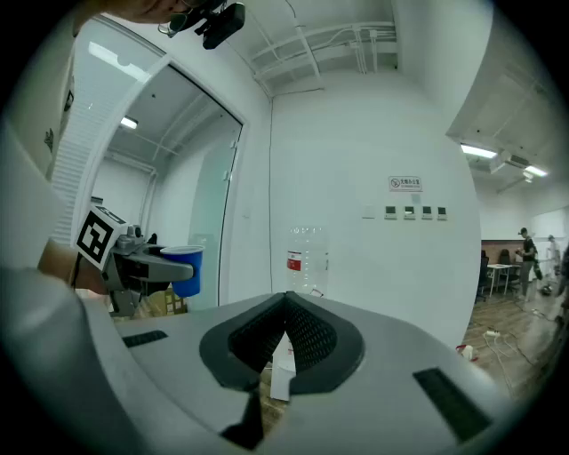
Hey, which is nearer the camera, the spot at (187, 287) or the spot at (307, 259)?
=> the spot at (187, 287)
What is the distance between the camera and the spot at (292, 244)? Round it. Don't use digits.
=> seventy-six centimetres
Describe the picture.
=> A wide-angle view past a dark gripper shows a clear plastic bottle in front of a white wall, with a glass-fronted room and a blue container on the left and people in an open workspace on the right.
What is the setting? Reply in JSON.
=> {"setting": "indoor office or workspace"}
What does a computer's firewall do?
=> Filters network traffic to block unwanted connections
Compare the depth of the spot at (324, 141) and the spot at (357, 275). Which is farther?
=> the spot at (324, 141)
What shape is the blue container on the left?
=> It is round like a bucket, a little wider at the top than at the bottom.
